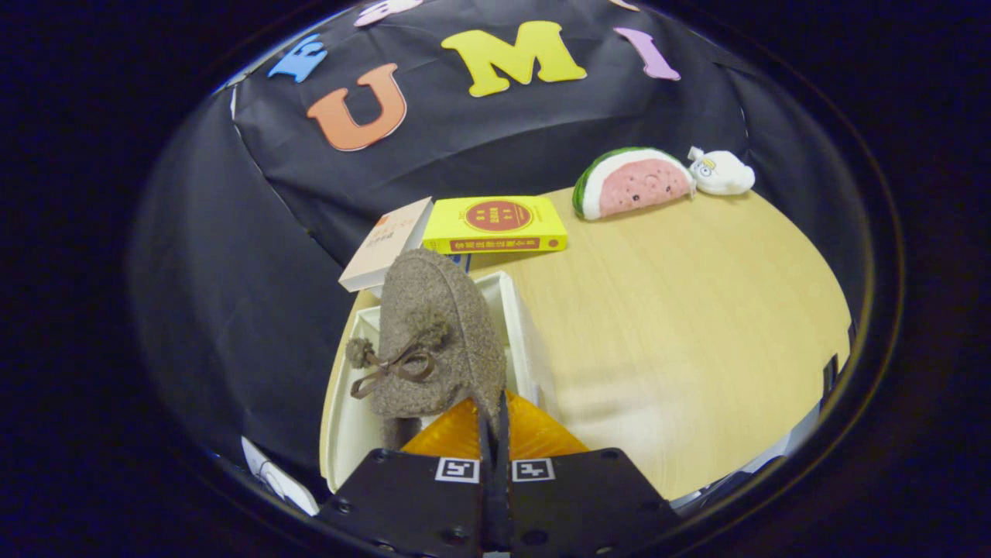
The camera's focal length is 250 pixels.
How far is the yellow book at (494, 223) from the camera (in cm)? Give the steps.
Physical size ≈ 26.8 cm
Edge pixels: (427, 226), (562, 222)
Apparent size = √((562 - 427)² + (226 - 222)²) = 135 px
Depth = focal length · physical size / apparent size = 250 · 26.8 / 135 = 49.6 cm
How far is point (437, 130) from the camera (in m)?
0.58
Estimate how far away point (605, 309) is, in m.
0.35
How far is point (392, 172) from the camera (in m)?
0.67
